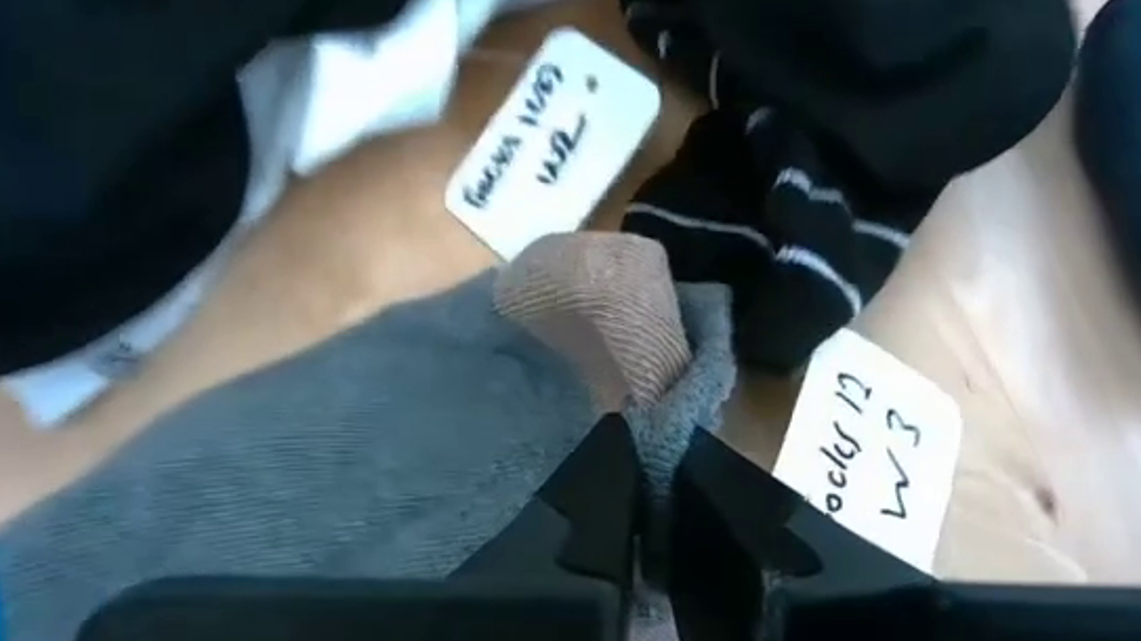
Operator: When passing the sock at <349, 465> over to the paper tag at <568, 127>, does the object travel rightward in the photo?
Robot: yes
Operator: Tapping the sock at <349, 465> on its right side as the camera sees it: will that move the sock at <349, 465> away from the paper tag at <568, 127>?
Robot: yes
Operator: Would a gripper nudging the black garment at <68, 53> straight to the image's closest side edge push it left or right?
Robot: left
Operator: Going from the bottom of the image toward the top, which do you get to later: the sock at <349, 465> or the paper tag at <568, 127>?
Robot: the paper tag
